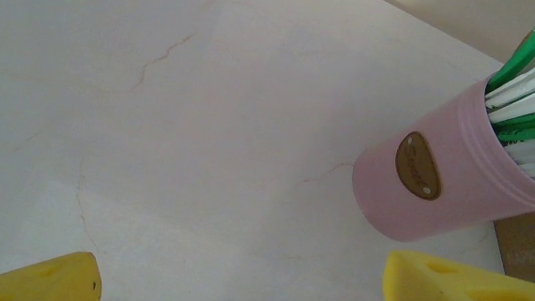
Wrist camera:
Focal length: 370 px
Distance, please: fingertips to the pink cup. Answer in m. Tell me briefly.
Distance from the claw tips to the pink cup is estimated at 0.244 metres.

